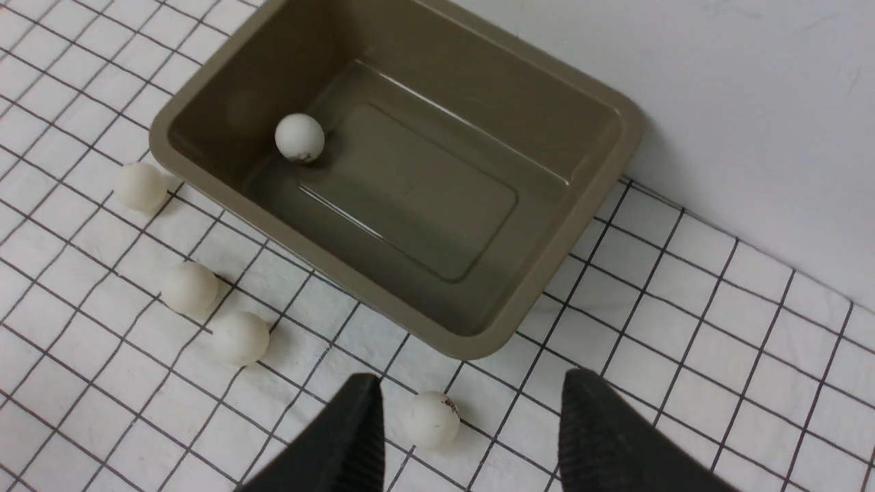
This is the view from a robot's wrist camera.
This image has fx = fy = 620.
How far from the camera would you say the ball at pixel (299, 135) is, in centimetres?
51.6 cm.
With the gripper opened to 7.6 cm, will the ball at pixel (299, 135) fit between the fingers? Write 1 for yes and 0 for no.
1
